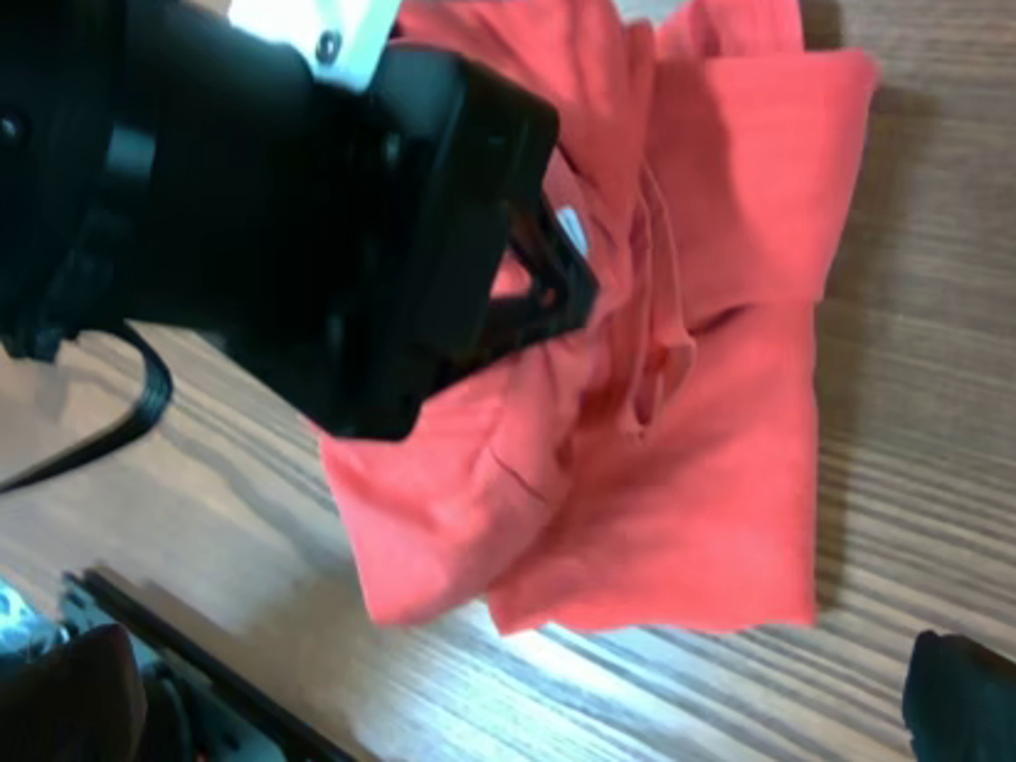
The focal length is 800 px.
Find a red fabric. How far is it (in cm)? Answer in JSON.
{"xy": [593, 491], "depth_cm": 30.2}
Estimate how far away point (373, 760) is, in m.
0.399
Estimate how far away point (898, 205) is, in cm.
26.6
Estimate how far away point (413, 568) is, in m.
0.265
